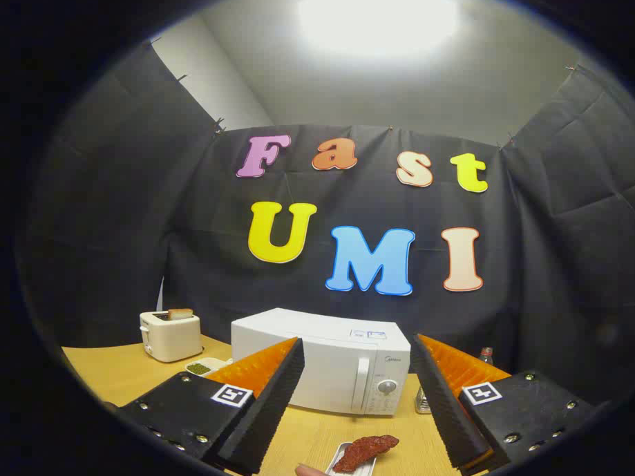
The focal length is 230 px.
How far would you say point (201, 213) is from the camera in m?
1.051

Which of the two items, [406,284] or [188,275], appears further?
[188,275]

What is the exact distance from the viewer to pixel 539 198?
57.8 cm

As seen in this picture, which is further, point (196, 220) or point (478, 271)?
point (196, 220)

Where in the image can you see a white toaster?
(170, 335)

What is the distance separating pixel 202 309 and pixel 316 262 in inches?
23.64

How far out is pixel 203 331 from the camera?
876 mm

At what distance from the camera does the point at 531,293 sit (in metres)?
0.517

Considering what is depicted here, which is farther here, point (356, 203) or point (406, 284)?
point (356, 203)

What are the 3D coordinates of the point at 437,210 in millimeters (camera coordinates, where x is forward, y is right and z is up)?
(875, 509, 145)

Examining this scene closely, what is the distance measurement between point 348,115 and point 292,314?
2.384m

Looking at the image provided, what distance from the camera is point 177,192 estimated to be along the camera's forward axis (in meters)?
1.023

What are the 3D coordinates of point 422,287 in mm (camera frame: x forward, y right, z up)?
(762, 388, -214)

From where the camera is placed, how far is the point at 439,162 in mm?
983

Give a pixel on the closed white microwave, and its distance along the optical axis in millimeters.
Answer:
(332, 369), 383 millimeters

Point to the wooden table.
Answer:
[110, 372]

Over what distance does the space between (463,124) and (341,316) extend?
2.381 meters

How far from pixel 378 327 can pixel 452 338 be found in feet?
1.121

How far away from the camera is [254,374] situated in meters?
0.093

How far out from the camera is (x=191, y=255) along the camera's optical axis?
992 mm
